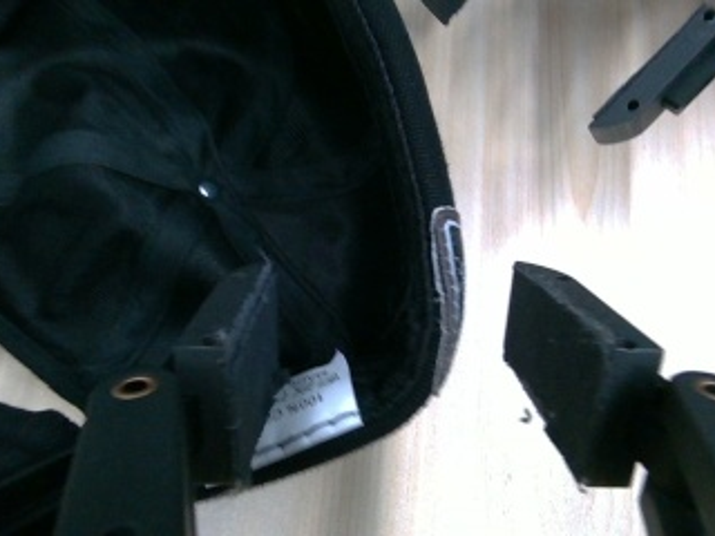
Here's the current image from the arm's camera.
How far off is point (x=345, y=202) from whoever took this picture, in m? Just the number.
0.187
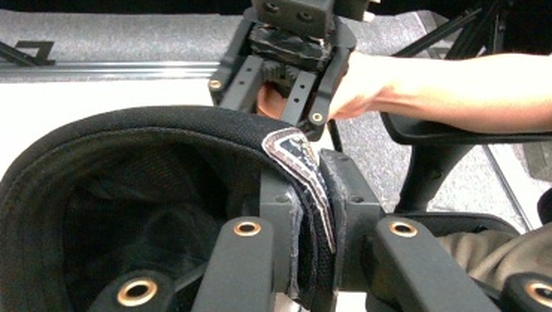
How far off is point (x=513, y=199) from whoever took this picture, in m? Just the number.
1.159
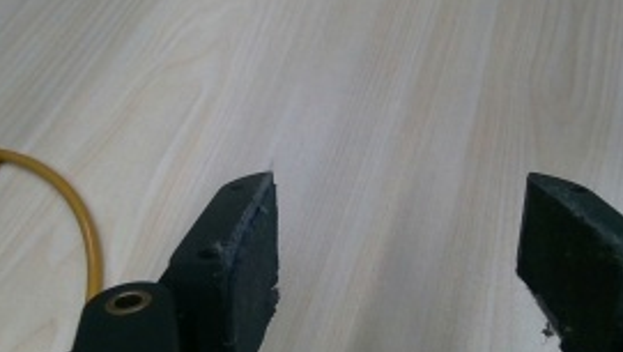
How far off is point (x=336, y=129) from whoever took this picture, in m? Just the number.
0.218
